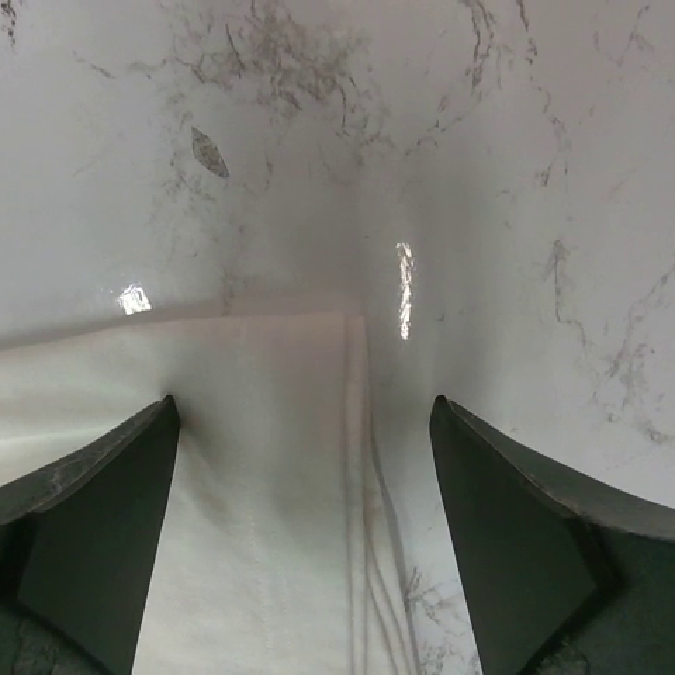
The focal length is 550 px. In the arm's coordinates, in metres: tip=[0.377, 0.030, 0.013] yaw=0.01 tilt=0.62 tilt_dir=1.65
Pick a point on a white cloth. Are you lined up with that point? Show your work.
White cloth: pixel (276, 580)
Spot straight below the gripper: (303, 410)
Gap right in the image: about -0.009 m
Gap up in the image: about -0.057 m
Image right, in the arm's axes = (cos(yaw), sin(yaw)) = (cos(0.01), sin(0.01)) = (1.000, 0.010)
Image up, in the arm's axes = (-sin(yaw), cos(yaw)) = (-0.010, 1.000)
Move = gap right * image right + gap up * image up = -0.009 * (1.000, 0.010) + (-0.057) * (-0.010, 1.000) = (-0.008, -0.057) m
Goal = tip + move = (0.377, 0.030) + (-0.008, -0.057) = (0.369, -0.027) m
Length of the move = sqrt((-0.008)^2 + (-0.057)^2) = 0.058 m
Lined up (within 0.02 m)? 0.058 >= 0.02, so no
